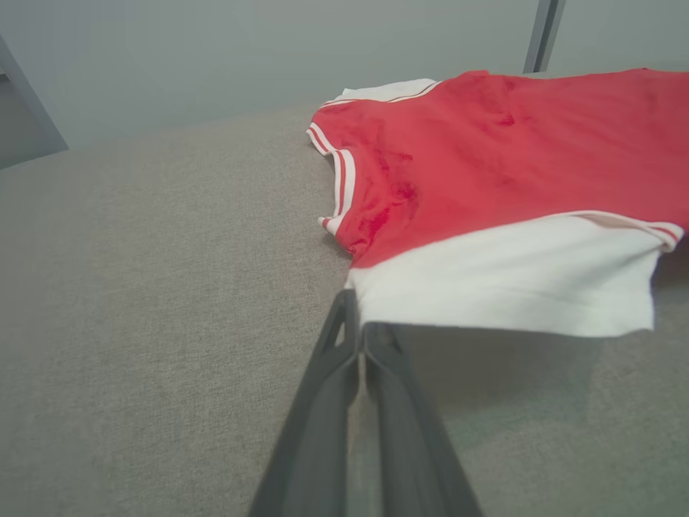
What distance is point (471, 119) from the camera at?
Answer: Around 32.7 centimeters.
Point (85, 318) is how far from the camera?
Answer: I'd estimate 21.0 centimeters.
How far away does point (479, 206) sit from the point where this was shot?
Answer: It's about 23.0 centimeters away.
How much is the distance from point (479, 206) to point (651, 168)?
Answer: They're about 15.9 centimeters apart.
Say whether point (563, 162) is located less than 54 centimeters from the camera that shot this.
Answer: yes
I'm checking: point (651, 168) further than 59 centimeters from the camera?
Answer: no
